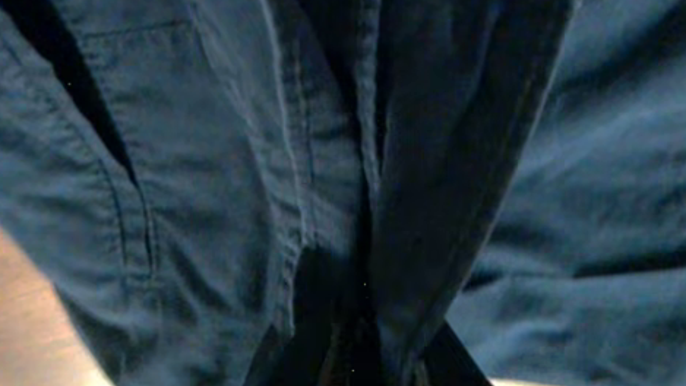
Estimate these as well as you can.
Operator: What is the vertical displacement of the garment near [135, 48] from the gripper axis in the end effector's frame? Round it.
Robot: 0.02 meters up
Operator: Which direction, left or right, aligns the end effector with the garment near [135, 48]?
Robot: Left
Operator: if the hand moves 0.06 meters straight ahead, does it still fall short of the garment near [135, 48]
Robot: Yes
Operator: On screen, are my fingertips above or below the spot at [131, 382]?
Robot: Above
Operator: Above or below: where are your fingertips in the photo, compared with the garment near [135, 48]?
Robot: Below
